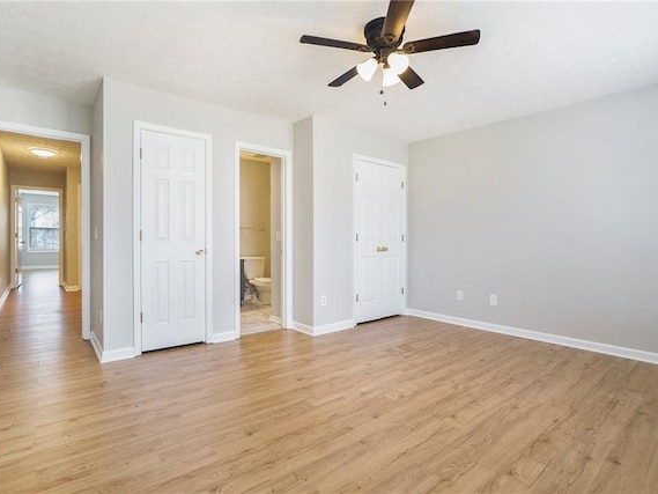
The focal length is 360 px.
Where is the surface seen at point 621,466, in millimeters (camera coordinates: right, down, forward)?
(1365, 1027, 1754)

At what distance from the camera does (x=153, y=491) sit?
1478 mm

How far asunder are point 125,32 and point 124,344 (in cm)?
243

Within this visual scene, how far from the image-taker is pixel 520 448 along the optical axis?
1.88 metres

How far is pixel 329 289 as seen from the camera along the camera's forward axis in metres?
4.19

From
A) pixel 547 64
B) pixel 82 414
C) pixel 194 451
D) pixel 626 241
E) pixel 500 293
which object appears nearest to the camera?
pixel 194 451

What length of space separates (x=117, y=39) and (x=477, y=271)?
419cm

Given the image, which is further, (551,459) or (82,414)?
(82,414)

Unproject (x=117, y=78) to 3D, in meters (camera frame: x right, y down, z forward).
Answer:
(-1.79, -1.43, 3.00)

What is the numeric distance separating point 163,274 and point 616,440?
344cm

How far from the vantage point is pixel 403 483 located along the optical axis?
158cm

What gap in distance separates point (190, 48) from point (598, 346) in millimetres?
4362

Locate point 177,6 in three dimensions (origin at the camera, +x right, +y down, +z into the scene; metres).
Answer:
(-0.88, -1.40, 2.08)

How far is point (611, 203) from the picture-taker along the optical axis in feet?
11.4

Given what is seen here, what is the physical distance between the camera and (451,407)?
91.0 inches

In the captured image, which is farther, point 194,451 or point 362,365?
point 362,365

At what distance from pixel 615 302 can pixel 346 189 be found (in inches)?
113

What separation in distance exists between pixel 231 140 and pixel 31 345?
9.27ft

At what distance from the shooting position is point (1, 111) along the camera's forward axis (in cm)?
316

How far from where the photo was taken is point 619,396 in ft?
8.34

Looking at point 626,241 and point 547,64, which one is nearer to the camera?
point 547,64

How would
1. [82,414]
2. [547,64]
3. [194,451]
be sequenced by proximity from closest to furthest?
[194,451] < [82,414] < [547,64]

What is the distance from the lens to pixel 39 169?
283 inches
